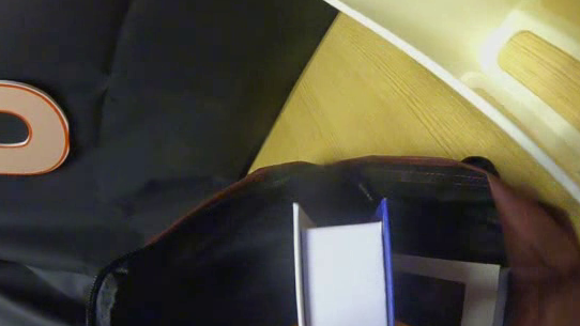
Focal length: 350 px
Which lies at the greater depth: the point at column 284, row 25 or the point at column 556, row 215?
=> the point at column 284, row 25
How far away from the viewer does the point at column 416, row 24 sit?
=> 22.2 centimetres
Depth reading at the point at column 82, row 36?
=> 34.7 centimetres
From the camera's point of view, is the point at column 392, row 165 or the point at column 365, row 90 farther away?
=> the point at column 365, row 90
